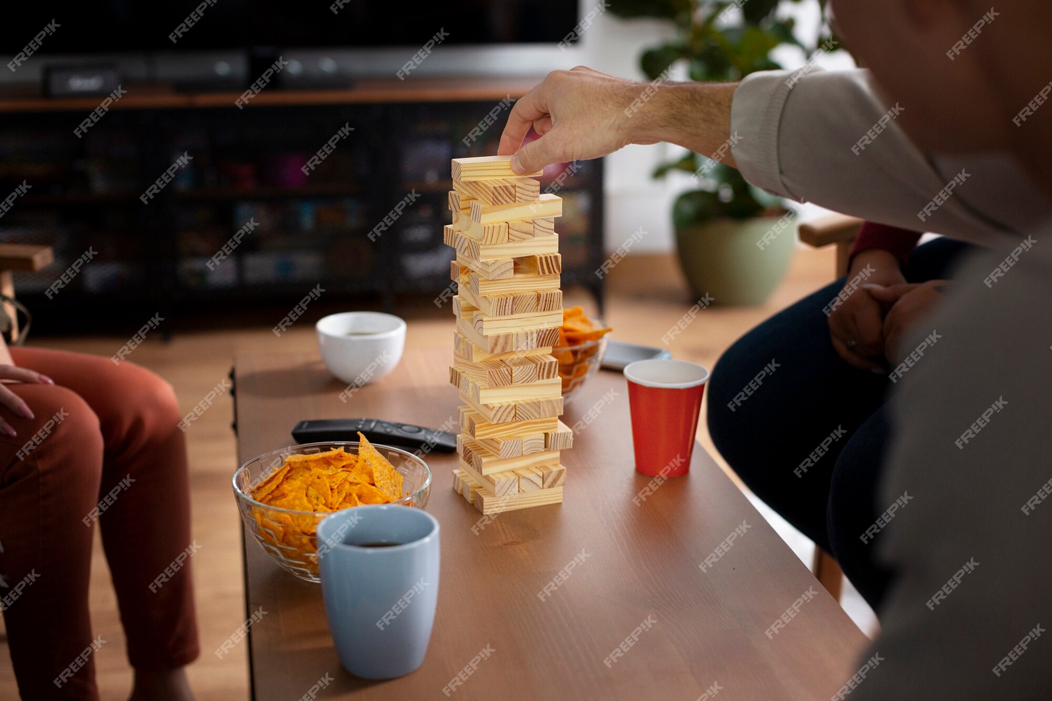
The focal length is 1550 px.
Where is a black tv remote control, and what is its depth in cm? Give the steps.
Pixel: (374, 434)
Opposite edges: (294, 427), (454, 440)
Size in pixels = √((454 - 294)² + (440 - 427)²) = 161 px
True size ≈ 13.7 cm
Distance from the camera = focal length × true size / size in pixels = 1550 × 13.7 / 161 = 131.9 cm
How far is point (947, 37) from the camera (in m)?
0.765
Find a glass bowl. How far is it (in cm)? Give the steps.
Pixel: (303, 525)
Opposite edges: (246, 525), (427, 466)
Size in pixels = √((427 - 246)² + (525 - 466)²) = 190 px
True size ≈ 13.4 cm
Distance from the camera = focal length × true size / size in pixels = 1550 × 13.4 / 190 = 109.3 cm
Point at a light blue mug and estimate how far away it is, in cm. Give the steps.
Pixel: (378, 586)
Opposite edges: (376, 504), (383, 677)
Size in pixels = √((383 - 376)² + (677 - 504)²) = 173 px
True size ≈ 11.0 cm
Distance from the camera = focal length × true size / size in pixels = 1550 × 11.0 / 173 = 98.6 cm
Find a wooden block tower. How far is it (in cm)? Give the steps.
Pixel: (506, 336)
Opposite edges: (496, 156), (515, 506)
Size in pixels = √((515 - 496)² + (506 - 156)²) = 351 px
True size ≈ 27.0 cm
Distance from the camera = focal length × true size / size in pixels = 1550 × 27.0 / 351 = 119.2 cm
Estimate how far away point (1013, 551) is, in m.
0.732
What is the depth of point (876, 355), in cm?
145.8
